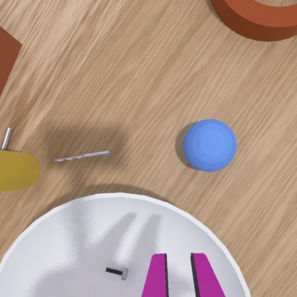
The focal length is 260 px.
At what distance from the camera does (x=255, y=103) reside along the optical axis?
0.231 m

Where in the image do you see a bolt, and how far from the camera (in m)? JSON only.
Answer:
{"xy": [118, 272], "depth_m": 0.221}

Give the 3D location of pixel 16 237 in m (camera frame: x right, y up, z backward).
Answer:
(-0.122, -0.082, -0.241)

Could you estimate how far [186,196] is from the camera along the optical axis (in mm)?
230

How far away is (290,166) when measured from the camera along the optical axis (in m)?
0.224

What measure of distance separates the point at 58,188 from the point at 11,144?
0.063 metres

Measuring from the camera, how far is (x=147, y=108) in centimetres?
24.0

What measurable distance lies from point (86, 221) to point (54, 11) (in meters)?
0.199

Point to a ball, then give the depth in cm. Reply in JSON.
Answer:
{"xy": [209, 145], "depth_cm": 19.0}

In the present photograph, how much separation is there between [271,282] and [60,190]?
0.205 meters

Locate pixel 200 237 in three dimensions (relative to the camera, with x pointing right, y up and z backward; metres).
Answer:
(0.039, -0.066, -0.190)

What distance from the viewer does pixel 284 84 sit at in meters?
0.230

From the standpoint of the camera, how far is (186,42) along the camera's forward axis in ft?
0.791

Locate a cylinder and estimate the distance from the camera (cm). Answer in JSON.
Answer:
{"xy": [4, 171], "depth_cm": 19.2}

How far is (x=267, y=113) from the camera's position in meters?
0.230

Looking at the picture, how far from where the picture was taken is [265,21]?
212 millimetres
